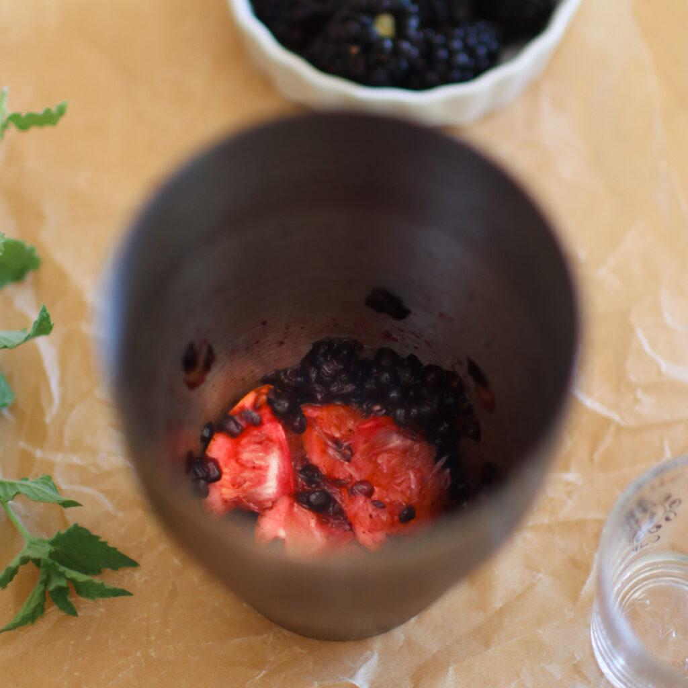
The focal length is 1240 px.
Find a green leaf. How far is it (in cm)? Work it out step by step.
Location: (86, 551)
Endpoints: (48, 541), (137, 566)
Size in pixels = √((137 - 48)² + (566 - 541)²) = 92 px
Real size ≈ 2.3 cm
Distance from the camera = focal length × real size / size in pixels = 1240 × 2.3 / 92 = 31.0 cm
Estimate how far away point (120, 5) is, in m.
0.39
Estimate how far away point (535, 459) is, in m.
0.24
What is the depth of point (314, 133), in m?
0.27
